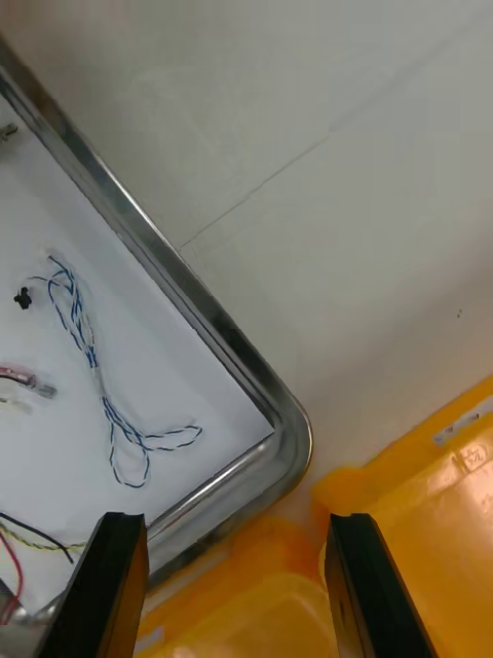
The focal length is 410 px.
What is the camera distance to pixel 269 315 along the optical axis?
25.6cm

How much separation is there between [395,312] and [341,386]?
0.058 metres

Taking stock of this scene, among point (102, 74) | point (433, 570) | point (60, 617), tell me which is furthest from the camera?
point (433, 570)

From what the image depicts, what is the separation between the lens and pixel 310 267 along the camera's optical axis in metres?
0.253

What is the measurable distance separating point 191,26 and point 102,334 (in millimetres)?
194

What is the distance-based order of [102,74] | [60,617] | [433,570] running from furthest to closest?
[433,570]
[102,74]
[60,617]

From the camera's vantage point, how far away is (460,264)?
9.96 inches

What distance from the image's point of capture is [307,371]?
260 mm

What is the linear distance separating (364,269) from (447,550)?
19.9cm

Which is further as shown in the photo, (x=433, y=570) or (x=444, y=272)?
(x=433, y=570)

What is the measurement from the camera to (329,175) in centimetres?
24.8

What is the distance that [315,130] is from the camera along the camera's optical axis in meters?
0.245

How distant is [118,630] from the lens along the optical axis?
0.077 metres

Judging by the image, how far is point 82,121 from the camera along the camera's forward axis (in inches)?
9.60

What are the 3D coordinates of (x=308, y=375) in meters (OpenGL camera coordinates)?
(0.045, -0.030, -0.260)

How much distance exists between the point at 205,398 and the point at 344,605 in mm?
181

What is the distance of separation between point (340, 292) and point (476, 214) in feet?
0.317

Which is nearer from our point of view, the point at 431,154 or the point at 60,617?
the point at 60,617

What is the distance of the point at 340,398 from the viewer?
0.860 ft

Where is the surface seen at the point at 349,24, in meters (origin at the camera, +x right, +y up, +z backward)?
(0.067, 0.181, -0.239)

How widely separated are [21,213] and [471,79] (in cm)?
28.6

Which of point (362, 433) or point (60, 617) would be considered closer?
point (60, 617)

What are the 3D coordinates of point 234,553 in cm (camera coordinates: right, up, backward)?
(-0.2, -14.7, -26.3)
